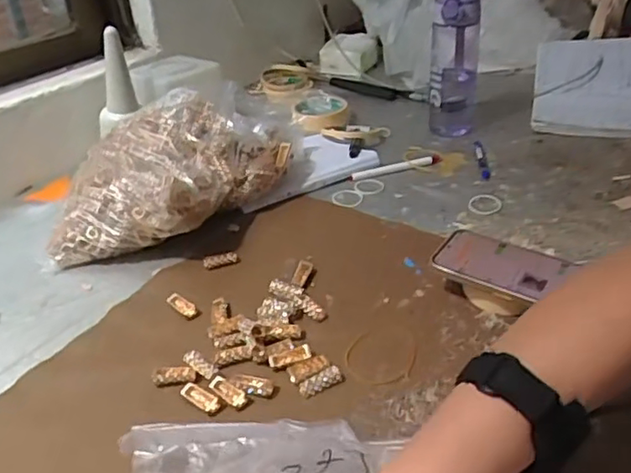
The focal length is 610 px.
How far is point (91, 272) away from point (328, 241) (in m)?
0.263

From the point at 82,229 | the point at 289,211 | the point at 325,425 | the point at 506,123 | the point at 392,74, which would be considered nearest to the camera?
the point at 325,425

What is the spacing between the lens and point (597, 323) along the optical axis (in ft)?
1.129

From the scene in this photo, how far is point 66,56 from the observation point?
0.993 m

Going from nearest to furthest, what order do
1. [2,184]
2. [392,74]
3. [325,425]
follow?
[325,425] → [2,184] → [392,74]

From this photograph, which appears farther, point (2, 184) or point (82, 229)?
point (2, 184)

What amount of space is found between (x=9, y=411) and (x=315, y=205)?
41.5 cm

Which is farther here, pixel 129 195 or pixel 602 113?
pixel 602 113

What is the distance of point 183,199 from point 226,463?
296 mm

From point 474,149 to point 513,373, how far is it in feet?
1.975

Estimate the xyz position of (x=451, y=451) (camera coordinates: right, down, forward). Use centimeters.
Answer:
(7.2, 11.4, 32.2)

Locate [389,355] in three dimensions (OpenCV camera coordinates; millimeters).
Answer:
(65, 104, 537)

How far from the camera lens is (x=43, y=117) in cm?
88.4

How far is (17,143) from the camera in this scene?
860 millimetres

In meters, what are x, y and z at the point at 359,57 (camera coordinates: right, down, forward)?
(0.088, -0.356, 1.217)

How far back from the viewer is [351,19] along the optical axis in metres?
1.389

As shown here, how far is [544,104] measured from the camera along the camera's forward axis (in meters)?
0.997

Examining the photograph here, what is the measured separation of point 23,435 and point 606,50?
103.4 centimetres

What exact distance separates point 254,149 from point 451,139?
0.334 meters

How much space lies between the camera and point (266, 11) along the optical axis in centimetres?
118.9

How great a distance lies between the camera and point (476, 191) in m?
0.779

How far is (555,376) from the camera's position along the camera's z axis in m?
0.348

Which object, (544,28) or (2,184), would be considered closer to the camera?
(2,184)
